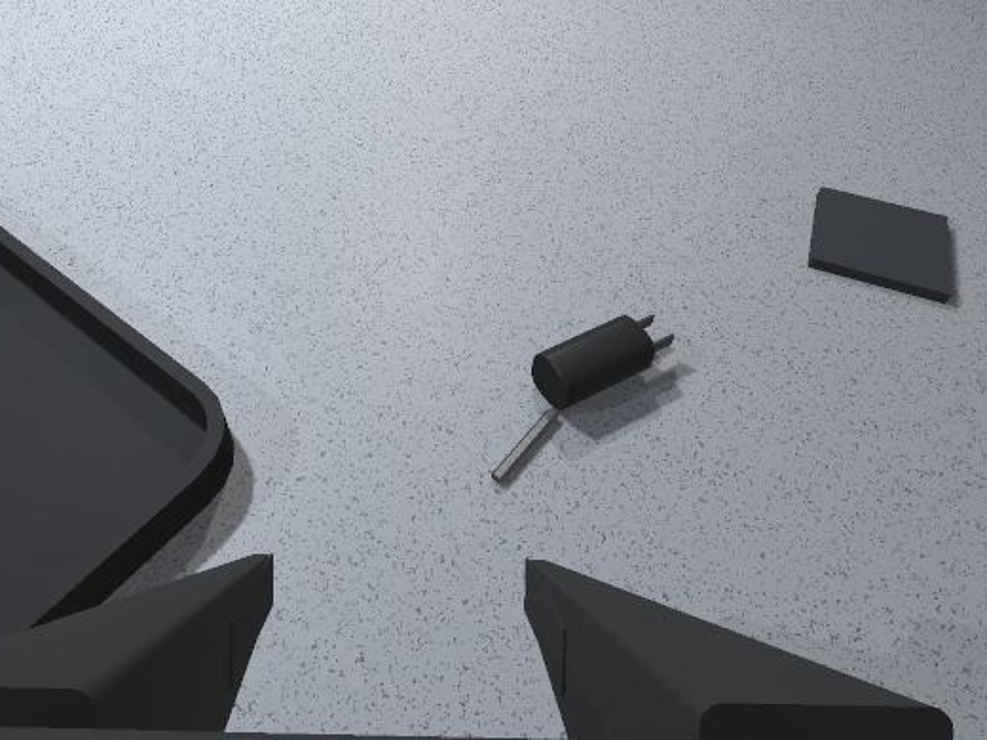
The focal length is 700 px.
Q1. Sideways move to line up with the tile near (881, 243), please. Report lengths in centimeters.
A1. Right 23.8 centimeters

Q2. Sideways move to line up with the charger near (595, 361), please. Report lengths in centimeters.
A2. Right 7.8 centimeters

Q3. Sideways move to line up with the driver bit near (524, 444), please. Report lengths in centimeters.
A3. Right 4.9 centimeters

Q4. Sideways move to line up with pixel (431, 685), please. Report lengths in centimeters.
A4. Right 1.0 centimeters

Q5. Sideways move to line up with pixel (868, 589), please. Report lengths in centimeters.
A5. Right 16.4 centimeters

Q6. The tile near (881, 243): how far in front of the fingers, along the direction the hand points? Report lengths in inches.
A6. 7.9 inches

